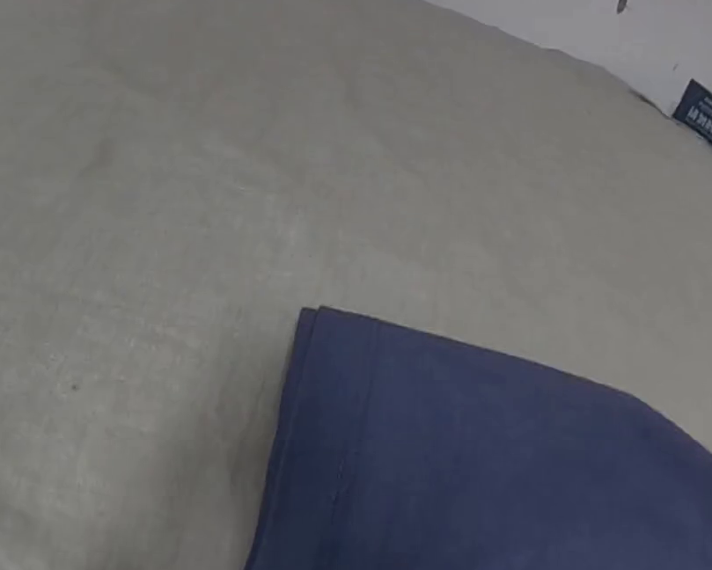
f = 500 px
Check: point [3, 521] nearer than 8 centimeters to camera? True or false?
false
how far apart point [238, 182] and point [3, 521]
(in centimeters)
Straight line: 17.8 centimeters.
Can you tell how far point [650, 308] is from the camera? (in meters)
Its depth is about 0.284 meters.
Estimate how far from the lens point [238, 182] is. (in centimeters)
About 23.3 centimeters from the camera.
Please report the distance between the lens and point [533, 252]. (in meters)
0.271 meters, roughly.
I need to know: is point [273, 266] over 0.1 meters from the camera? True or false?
true
